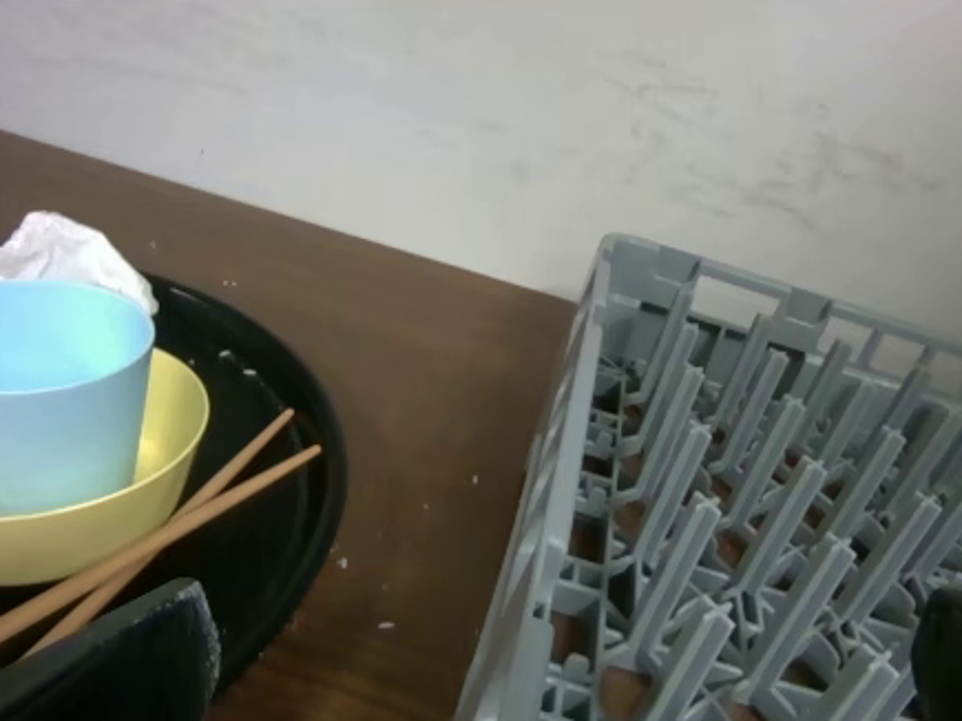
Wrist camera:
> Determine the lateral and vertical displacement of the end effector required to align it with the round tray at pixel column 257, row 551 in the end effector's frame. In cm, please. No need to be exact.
13cm to the left, 13cm down
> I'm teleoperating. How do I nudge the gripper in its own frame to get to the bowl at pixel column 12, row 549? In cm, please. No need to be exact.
18cm to the left, 9cm down, 12cm forward
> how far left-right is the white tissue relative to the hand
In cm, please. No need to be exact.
27cm to the left
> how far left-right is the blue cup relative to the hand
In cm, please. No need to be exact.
20cm to the left
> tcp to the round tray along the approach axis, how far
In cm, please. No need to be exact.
17cm
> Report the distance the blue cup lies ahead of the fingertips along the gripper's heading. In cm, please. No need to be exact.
17cm
